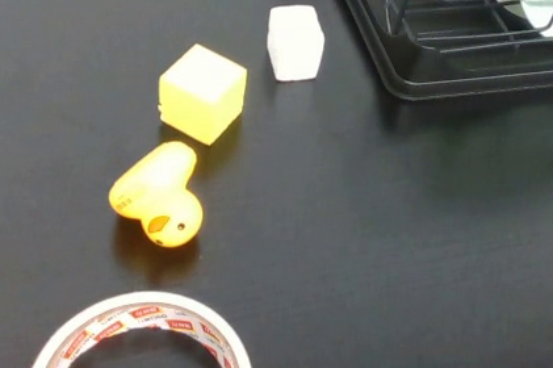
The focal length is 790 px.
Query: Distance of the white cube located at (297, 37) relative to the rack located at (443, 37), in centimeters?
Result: roughly 9.4 centimeters
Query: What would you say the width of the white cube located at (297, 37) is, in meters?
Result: 0.036 meters, roughly.
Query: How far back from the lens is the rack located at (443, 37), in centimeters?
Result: I'd say 51.2 centimeters.
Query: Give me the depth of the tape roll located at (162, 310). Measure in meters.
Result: The tape roll located at (162, 310) sits about 0.372 meters away.
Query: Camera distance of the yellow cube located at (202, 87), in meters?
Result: I'd estimate 0.452 meters.
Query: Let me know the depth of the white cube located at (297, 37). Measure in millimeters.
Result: Its depth is about 504 millimeters.
